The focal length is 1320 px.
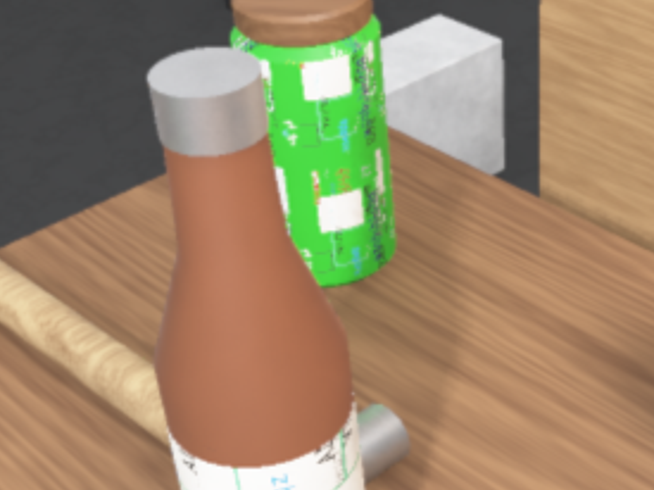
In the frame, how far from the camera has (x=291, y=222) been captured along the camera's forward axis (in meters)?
0.656

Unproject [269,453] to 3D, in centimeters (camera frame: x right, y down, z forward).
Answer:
(-1.7, 6.3, 39.8)

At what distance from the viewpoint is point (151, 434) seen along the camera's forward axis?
1.959 feet

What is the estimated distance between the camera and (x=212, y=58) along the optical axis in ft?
1.214

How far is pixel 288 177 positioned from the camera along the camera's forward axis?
64.2 cm

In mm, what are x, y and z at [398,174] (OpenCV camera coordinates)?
(41, -40, 770)

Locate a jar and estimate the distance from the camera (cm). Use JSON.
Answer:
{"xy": [324, 112], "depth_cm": 62.1}

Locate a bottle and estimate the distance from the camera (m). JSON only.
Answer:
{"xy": [258, 398], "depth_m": 0.388}

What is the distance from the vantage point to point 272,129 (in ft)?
2.070

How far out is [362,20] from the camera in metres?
0.615

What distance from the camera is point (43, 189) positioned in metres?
2.476

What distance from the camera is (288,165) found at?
63.8 centimetres
